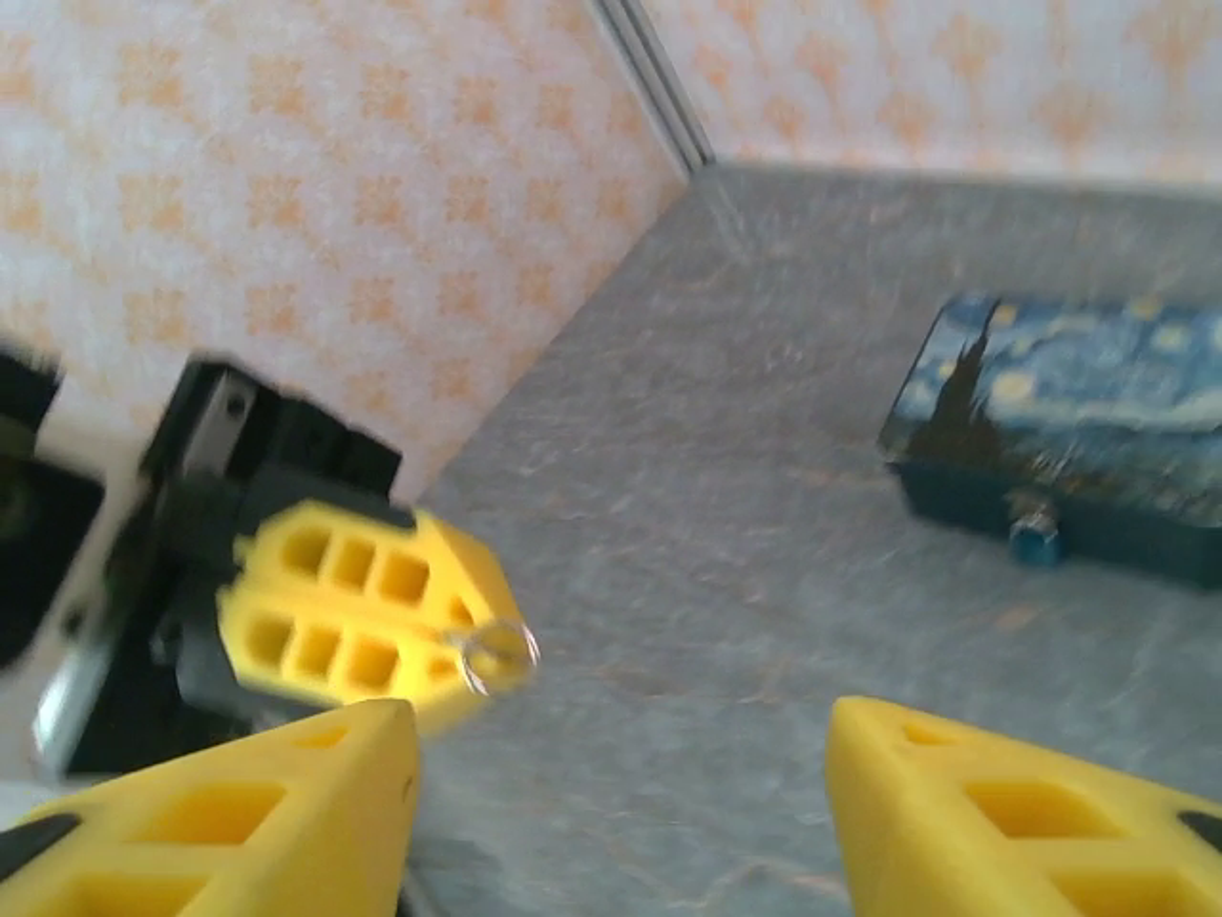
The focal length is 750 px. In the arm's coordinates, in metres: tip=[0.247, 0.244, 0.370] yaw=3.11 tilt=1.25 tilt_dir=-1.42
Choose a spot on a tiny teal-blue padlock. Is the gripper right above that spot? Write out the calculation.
Tiny teal-blue padlock: at (1032, 537)
Where the gripper would land: below the image
Gap right in the image ~ 0.088 m
Gap up in the image ~ 0.207 m
Image right, in the arm's axes = (cos(yaw), sin(yaw)) = (cos(3.11), sin(3.11)) = (-1.000, 0.032)
Image up, in the arm's axes = (-sin(yaw), cos(yaw)) = (-0.032, -1.000)
Move = gap right * image right + gap up * image up = 0.088 * (-1.000, 0.032) + 0.207 * (-0.032, -1.000) = (-0.095, -0.204) m
Target = tip + move = (0.247, 0.244) + (-0.095, -0.204) = (0.152, 0.040) m
Length of the move = sqrt((-0.095)**2 + (-0.204)**2) = 0.225 m
Lined up (within 0.02 m)? 0.225 >= 0.02, so no
